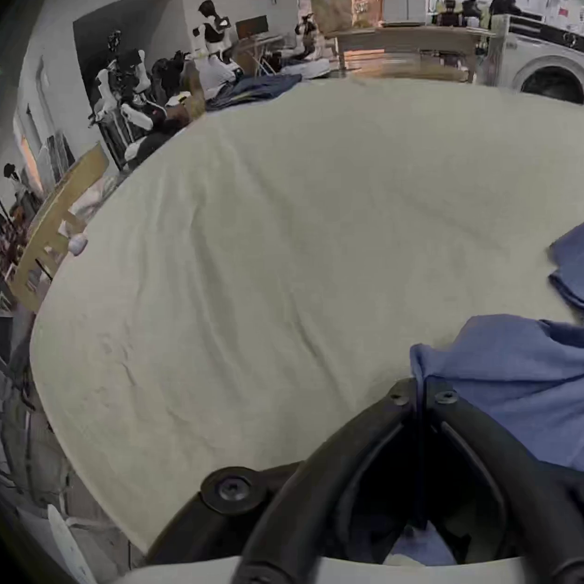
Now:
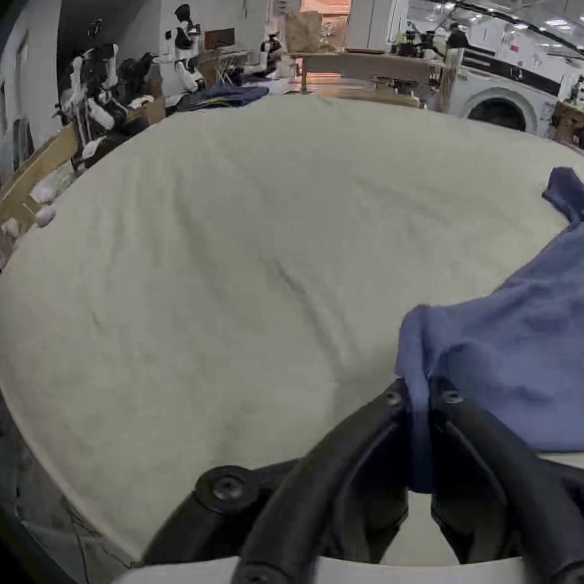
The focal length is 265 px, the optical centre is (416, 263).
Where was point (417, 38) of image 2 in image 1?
[458, 6]
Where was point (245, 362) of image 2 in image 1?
[262, 428]
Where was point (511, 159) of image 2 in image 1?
[571, 143]
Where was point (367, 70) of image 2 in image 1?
[408, 44]
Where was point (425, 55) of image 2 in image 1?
[468, 24]
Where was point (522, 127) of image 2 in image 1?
[580, 98]
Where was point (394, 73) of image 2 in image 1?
[437, 44]
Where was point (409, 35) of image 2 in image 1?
[449, 3]
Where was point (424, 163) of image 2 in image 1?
[469, 158]
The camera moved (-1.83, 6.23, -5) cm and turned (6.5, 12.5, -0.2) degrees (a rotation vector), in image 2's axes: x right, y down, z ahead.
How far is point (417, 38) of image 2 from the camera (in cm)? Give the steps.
Same point in image 1: (458, 6)
Lens distortion: too large to triangulate
Depth by eye: about 197.2 cm
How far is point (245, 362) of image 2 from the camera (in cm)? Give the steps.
Same point in image 1: (262, 428)
Lens distortion: too large to triangulate
Depth by eye: about 15.4 cm
